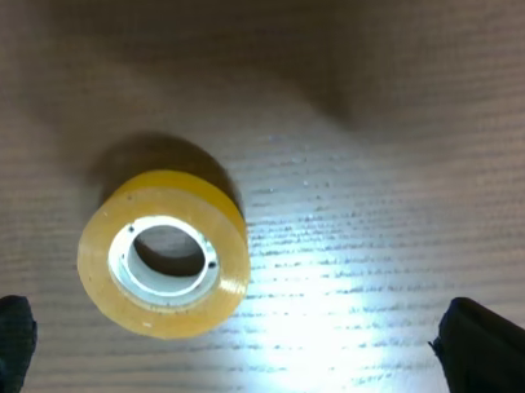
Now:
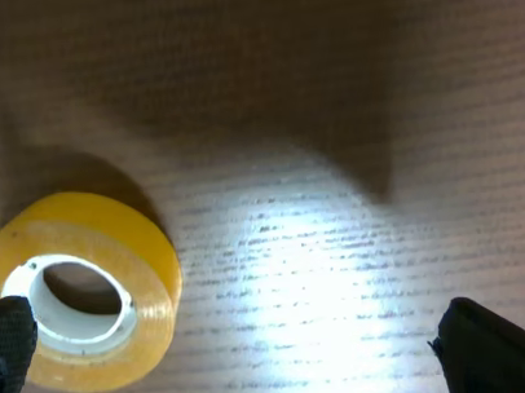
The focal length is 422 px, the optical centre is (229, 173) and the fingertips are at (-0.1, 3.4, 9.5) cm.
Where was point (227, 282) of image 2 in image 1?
[284, 253]
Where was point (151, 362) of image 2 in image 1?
[227, 313]
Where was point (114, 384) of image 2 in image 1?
[194, 331]
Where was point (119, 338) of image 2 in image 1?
[199, 292]
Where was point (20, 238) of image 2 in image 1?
[134, 200]
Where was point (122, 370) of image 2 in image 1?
[201, 318]
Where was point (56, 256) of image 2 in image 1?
[159, 218]
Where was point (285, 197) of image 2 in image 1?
[339, 183]
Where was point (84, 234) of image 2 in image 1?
[187, 200]
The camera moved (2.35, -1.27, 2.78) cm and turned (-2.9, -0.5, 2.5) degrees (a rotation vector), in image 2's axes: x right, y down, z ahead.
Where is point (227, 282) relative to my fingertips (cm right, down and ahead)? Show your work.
In image 1: (284, 253)
Lens distortion: small
With the camera's turn undone = (284, 253) rotated by (2.9, 0.5, -2.5) degrees = (290, 229)
Shift in x = 290 − 227 = 63 px
Pixels from centre = 290 − 229 = 61 px
Depth = (focal length × move right − pixels from centre × move ahead) ÷ shift = (422 × 2.35 − 61 × 2.78) ÷ 63 = (991.7 − 169.58) ÷ 63 = 822.12 ÷ 63 = 13.0 cm
Right of the camera = (x − centre x) × depth ÷ focal length = (227 − 229) × 13.0 ÷ 422 = -0.1 cm
Down from the camera = (y − centre y) × depth ÷ focal length = (282 − 173) × 13.0 ÷ 422 = 3.4 cm
Offset = (right, down, depth) − fingertips = (-0.1, 3.4, 13.0) − (-0.1, 3.4, 9.5) = (0.0, 0.0, 3.5) cm
Between the fingers? no
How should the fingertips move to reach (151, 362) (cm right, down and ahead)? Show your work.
In image 1: (227, 313)
Lens distortion: small
With the camera's turn undone = (227, 313) rotated by (2.9, 0.5, -2.5) degrees = (236, 290)
Shift in x = 236 − 151 = 85 px
Pixels from centre = 236 − 229 = 7 px
Depth = (focal length × move right − pixels from centre × move ahead) ÷ shift = (422 × 2.35 − 7 × 2.78) ÷ 85 = (991.7 − 19.46) ÷ 85 = 972.24 ÷ 85 = 11.4 cm
Right of the camera = (x − centre x) × depth ÷ focal length = (151 − 229) × 11.4 ÷ 422 = -2.1 cm
Down from the camera = (y − centre y) × depth ÷ focal length = (362 − 173) × 11.4 ÷ 422 = 5.1 cm
Offset = (right, down, depth) − fingertips = (-2.1, 5.1, 11.4) − (-0.1, 3.4, 9.5) = (-2.0, 1.7, 1.9) cm
Between the fingers? no
